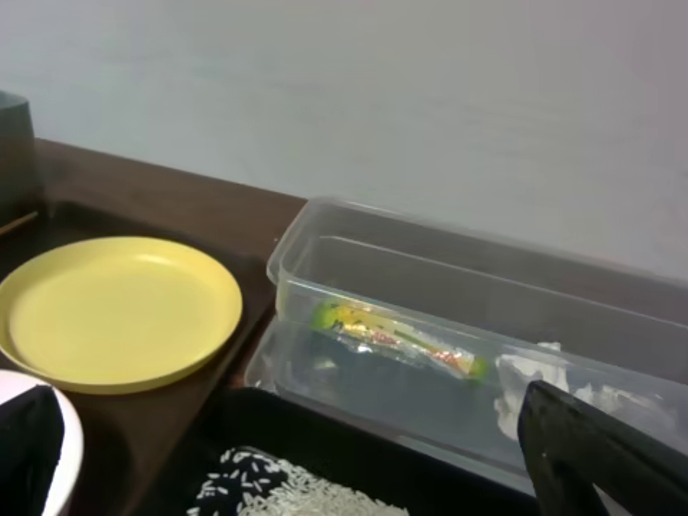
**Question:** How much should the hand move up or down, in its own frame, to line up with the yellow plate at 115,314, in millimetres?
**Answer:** Move 125 mm down.

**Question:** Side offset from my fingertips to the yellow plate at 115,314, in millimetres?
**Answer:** It's 133 mm left.

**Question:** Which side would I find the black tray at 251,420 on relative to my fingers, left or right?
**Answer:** For the black tray at 251,420, it's left.

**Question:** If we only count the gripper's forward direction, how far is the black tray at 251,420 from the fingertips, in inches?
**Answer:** Estimated 5.7 in.

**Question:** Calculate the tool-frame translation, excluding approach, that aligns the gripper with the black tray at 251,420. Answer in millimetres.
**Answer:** It's 19 mm left and 139 mm down in the gripper's frame.

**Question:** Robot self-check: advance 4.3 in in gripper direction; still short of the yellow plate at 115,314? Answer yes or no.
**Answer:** yes

